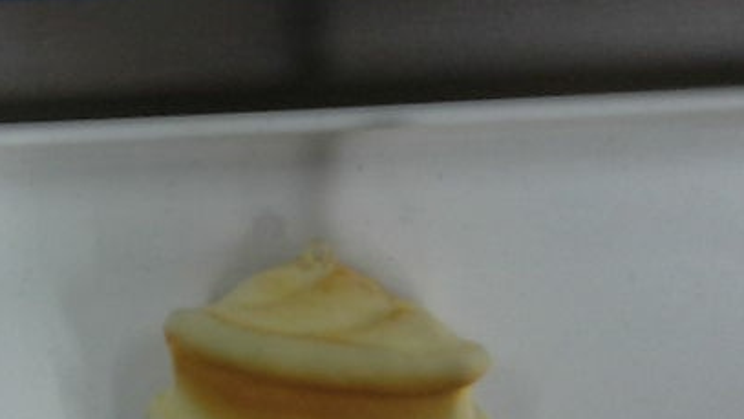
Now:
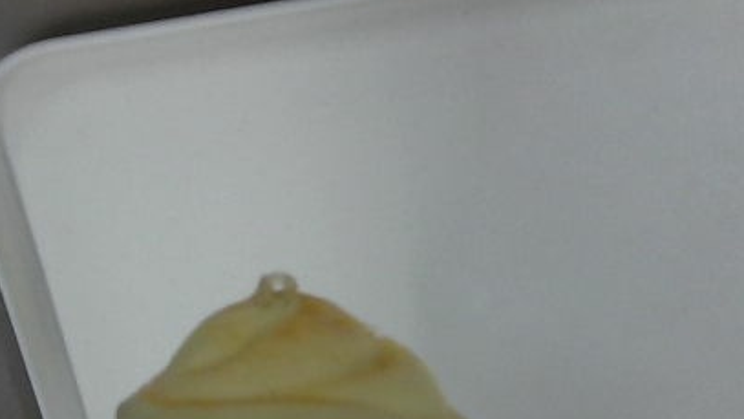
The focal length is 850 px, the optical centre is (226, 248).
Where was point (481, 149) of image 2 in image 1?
hidden
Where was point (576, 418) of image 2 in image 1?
out of view
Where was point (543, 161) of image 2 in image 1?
hidden
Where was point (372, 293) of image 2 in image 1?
out of view
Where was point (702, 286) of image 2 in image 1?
out of view
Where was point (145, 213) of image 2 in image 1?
out of view
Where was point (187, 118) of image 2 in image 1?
out of view
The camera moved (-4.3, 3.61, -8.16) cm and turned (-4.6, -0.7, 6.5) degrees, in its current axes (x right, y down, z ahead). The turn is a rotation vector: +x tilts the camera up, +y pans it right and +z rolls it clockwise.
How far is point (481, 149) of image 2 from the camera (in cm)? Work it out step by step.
Match in image 1: hidden, so can't triangulate
Depth by eye ~ 25.8 cm
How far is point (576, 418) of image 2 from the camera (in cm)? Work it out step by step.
Match in image 1: out of view, so can't triangulate
Depth by eye ~ 30.5 cm
